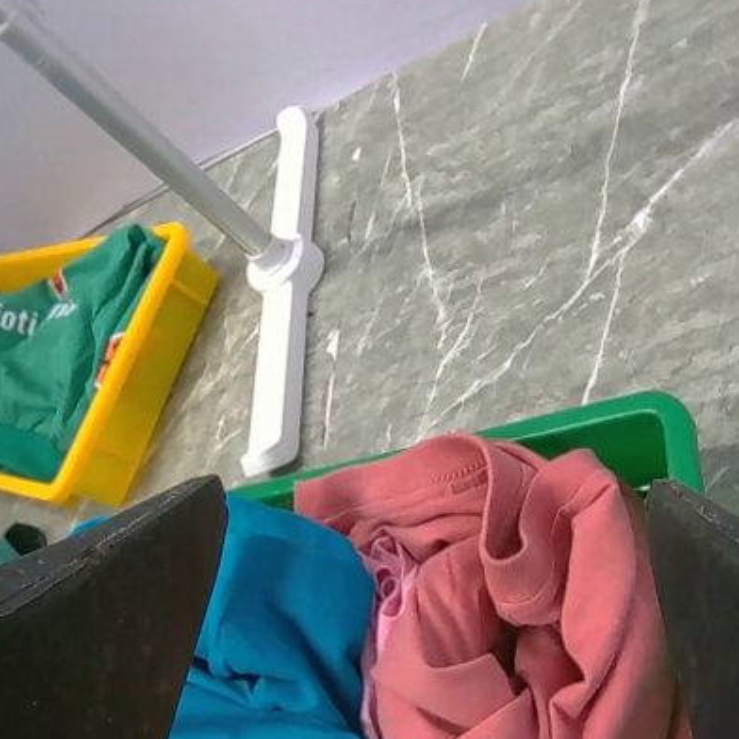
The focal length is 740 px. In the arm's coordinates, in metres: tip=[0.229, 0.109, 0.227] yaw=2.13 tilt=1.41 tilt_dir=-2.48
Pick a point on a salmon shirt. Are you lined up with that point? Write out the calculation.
Salmon shirt: pixel (498, 656)
Spot straight below the gripper: (723, 669)
Gap right in the picture: about -0.067 m
Gap up in the picture: about -0.002 m
Picture right, in the arm's axes = (cos(yaw), sin(yaw)) = (cos(2.13), sin(2.13)) = (-0.531, 0.848)
Picture up, in the arm's axes = (-sin(yaw), cos(yaw)) = (-0.848, -0.531)
Move = gap right * picture right + gap up * picture up = -0.067 * (-0.531, 0.848) + (-0.002) * (-0.848, -0.531) = (0.037, -0.056) m
New position = tip + move = (0.229, 0.109) + (0.037, -0.056) = (0.266, 0.053) m
Length of the move = sqrt(0.037^2 + (-0.056)^2) = 0.067 m
Lined up (within 0.02 m)? 0.067 >= 0.02, so no
